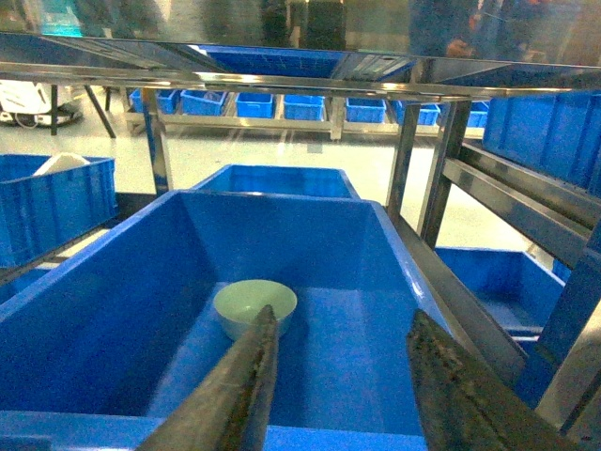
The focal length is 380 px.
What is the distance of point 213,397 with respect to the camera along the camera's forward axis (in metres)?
0.067

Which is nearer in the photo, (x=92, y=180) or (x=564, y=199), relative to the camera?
(x=564, y=199)

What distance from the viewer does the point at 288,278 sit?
67.6 centimetres

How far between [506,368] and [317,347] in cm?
24.5

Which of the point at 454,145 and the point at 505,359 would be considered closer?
the point at 505,359

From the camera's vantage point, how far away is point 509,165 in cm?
74.0

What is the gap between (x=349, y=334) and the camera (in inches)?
21.94

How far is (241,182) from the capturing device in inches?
40.87

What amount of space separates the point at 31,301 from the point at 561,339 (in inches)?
18.65

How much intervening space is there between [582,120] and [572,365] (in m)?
0.497

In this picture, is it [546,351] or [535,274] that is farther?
[535,274]

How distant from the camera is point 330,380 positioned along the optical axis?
467 mm

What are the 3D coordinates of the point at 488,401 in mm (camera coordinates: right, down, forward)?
(33, 30, 68)

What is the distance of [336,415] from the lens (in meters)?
0.415

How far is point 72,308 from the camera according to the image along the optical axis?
0.348 m

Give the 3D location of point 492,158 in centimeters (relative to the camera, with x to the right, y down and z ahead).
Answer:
(40.1, -16.5, 81.3)
